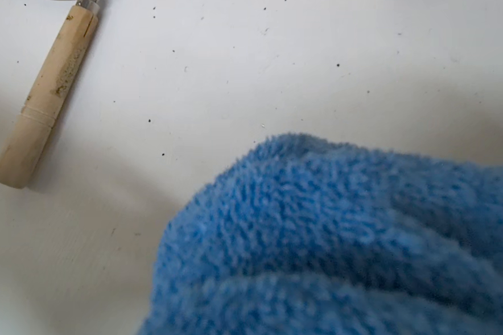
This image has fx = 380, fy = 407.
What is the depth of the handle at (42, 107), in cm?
25.1
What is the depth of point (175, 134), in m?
0.228
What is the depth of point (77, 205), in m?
0.245
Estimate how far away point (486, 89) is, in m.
0.163
